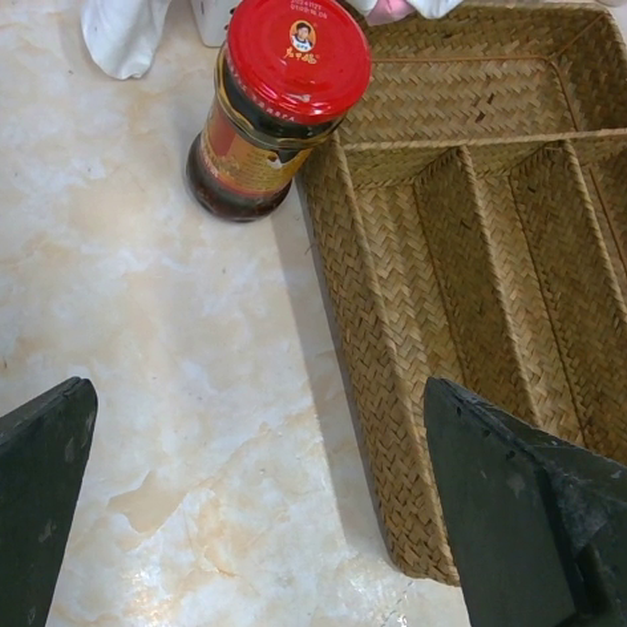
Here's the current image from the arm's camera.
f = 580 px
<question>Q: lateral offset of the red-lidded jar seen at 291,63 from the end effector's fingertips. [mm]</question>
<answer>15 millimeters to the right, roughly.</answer>
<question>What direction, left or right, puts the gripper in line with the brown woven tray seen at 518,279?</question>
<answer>For the brown woven tray seen at 518,279, it's right.</answer>
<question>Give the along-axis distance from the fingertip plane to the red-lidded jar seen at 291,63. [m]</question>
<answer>0.160 meters.</answer>
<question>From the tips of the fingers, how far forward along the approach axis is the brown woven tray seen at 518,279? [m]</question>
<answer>Still 0.210 meters.</answer>
